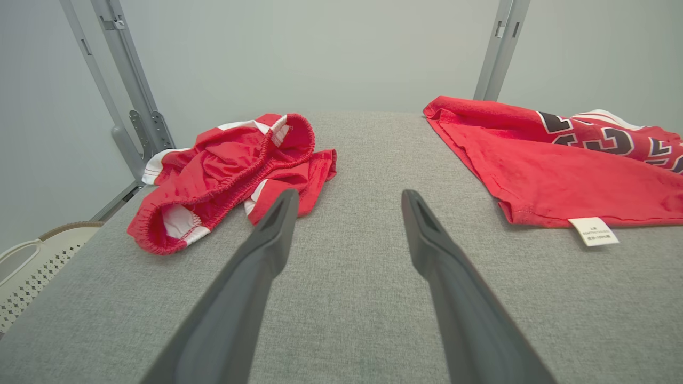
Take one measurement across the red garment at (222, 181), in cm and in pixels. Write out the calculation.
Actual size ~ 17.9 cm
Endpoints: (141, 205), (333, 149)
Size in pixels = sqrt((333 - 141)**2 + (205 - 149)**2) = 200 px
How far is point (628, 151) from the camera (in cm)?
29.2
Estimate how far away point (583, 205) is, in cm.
23.9
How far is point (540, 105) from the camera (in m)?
0.74
